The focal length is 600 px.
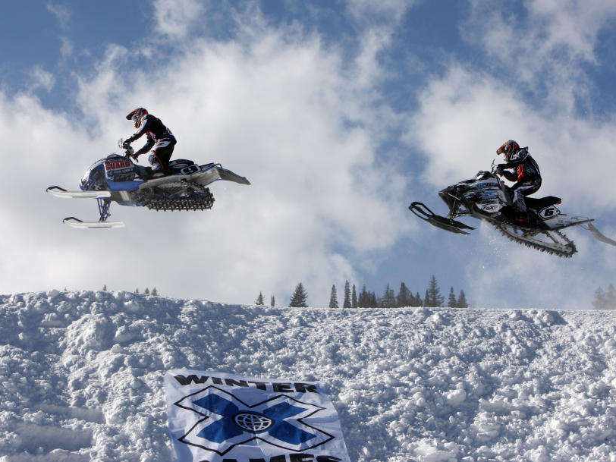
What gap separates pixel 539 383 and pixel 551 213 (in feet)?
18.6

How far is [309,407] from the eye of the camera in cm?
1051

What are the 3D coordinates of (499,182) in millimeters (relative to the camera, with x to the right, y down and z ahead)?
(4690, -1190, 14931)

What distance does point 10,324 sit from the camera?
39.4ft

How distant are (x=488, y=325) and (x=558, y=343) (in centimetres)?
146

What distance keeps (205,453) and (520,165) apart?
1044 cm

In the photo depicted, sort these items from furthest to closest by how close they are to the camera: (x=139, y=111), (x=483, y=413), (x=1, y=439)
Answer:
(x=139, y=111)
(x=483, y=413)
(x=1, y=439)

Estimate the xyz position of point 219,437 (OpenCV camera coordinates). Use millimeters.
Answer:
(-1390, 3243, 9439)

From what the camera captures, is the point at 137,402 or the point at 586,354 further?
the point at 586,354

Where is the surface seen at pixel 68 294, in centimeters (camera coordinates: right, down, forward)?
(-533, 142, 1327)

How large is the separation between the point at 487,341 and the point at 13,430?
30.4 feet

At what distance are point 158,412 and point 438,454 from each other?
462 cm

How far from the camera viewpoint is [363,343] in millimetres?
12838

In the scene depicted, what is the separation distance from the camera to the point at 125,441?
9.33m

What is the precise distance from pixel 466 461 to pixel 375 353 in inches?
127

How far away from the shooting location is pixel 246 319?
45.4 ft

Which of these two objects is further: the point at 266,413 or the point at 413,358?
the point at 413,358

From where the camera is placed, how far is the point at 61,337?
12.0m

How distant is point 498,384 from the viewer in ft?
38.0

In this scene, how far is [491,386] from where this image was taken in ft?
37.8

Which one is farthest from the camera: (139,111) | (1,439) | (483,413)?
(139,111)

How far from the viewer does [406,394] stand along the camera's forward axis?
11154 millimetres

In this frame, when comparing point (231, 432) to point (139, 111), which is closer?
point (231, 432)
